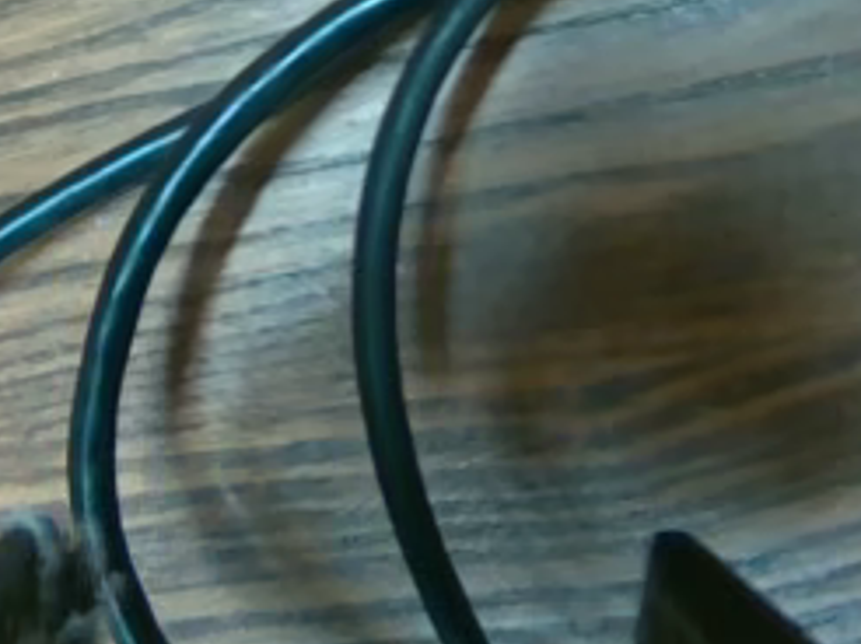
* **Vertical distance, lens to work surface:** 5.0 in
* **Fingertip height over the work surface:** 1.5 in
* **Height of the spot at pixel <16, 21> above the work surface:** 0.0 in
